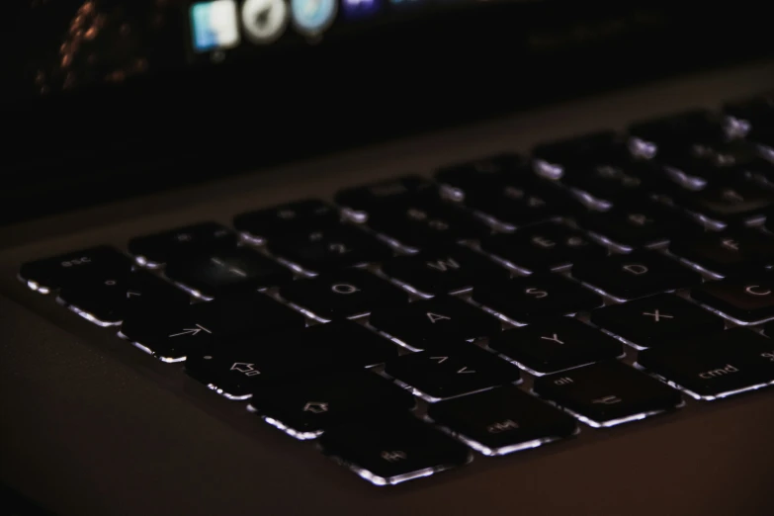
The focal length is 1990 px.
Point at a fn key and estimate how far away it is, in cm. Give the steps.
Pixel: (392, 448)
Opposite edges: (319, 442), (470, 454)
Apparent size = sqrt((470 - 319)**2 + (454 - 442)**2) = 151 px
True size ~ 2.1 cm
Depth = focal length * true size / apparent size = 1990 * 2.1 / 151 = 27.7 cm
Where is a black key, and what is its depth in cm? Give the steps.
Pixel: (289, 356)
Opposite edges: (186, 372), (393, 344)
Apparent size = sqrt((393 - 186)**2 + (372 - 344)**2) = 209 px
True size ~ 3.2 cm
Depth = focal length * true size / apparent size = 1990 * 3.2 / 209 = 30.5 cm
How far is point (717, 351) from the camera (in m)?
0.30
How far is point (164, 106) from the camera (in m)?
0.38
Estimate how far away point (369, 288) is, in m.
0.33
